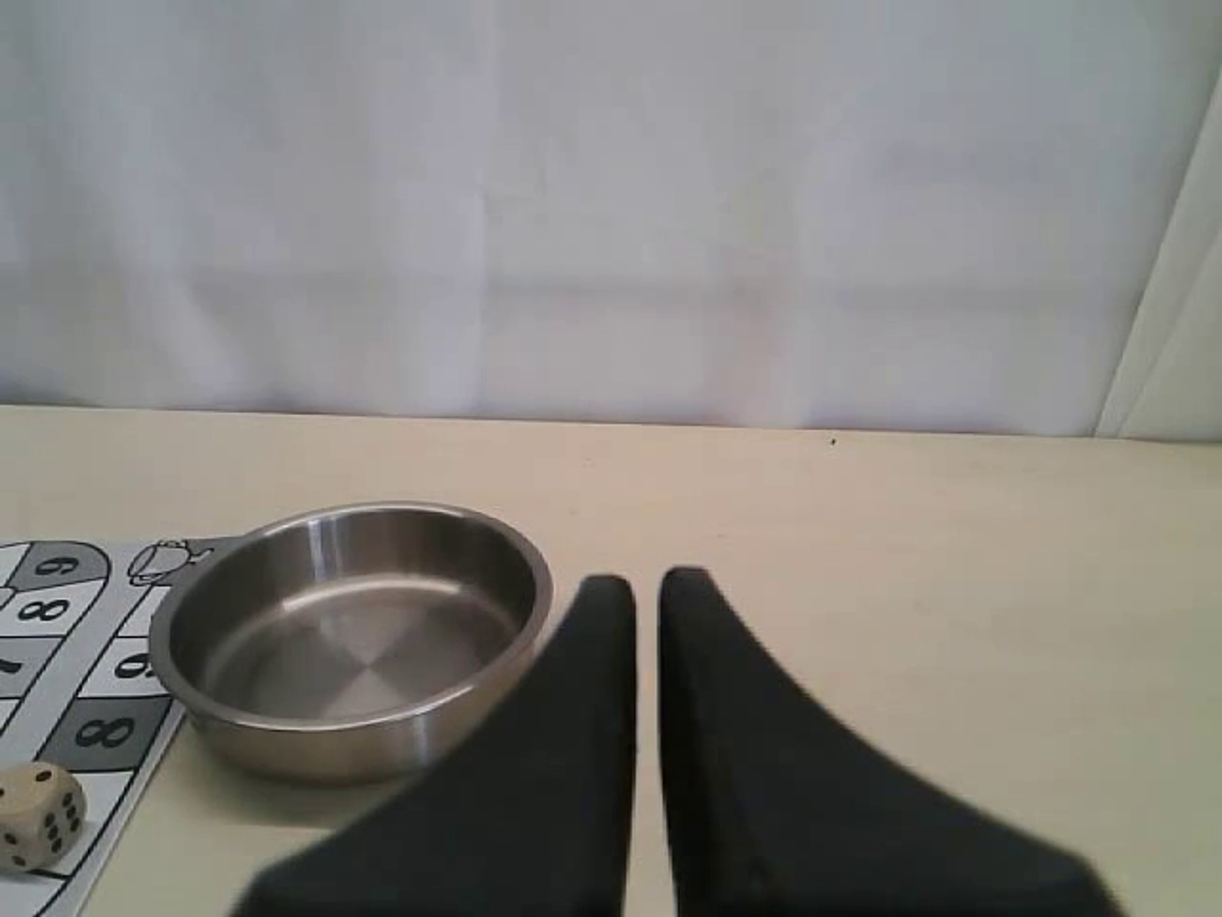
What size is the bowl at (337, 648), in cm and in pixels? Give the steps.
Actual span ≈ 16.4 cm
Opposite edges: (163, 682), (548, 605)
Span in the image = √((548 − 163)² + (682 − 605)²) = 393 px
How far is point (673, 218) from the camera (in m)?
0.66
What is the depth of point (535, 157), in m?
0.64
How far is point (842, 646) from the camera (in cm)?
49.0
